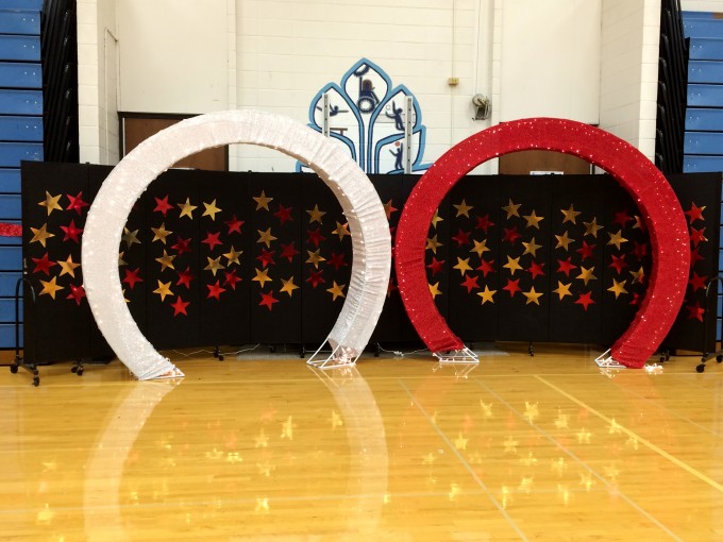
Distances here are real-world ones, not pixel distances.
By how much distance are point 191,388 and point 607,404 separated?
287cm

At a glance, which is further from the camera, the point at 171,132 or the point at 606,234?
the point at 606,234

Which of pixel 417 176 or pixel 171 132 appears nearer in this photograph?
pixel 171 132

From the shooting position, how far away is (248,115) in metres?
5.46

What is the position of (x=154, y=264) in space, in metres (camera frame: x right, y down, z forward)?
(-1.67, -0.06, 5.87)

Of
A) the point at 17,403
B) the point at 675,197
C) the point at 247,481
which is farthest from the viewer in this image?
the point at 675,197

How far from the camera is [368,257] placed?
18.9ft

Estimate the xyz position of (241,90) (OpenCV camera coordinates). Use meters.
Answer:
(-1.20, -1.81, 7.30)

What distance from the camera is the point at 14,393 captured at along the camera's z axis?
506cm

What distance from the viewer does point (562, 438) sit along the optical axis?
413cm

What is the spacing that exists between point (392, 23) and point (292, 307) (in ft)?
10.7

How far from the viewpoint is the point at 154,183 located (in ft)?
19.2

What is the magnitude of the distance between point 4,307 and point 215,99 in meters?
2.77

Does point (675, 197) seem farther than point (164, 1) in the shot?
No

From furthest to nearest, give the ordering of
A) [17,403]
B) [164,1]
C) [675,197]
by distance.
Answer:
[164,1] > [675,197] > [17,403]

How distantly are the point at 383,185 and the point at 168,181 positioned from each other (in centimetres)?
179

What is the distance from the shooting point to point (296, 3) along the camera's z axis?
734 centimetres

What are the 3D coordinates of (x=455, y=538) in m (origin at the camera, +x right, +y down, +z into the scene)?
(0.37, 1.06, 2.88)

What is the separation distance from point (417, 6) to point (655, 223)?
11.1 ft

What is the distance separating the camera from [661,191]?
230 inches

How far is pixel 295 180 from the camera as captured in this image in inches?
242

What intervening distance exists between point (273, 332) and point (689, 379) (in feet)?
10.9

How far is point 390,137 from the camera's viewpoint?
7.53 metres
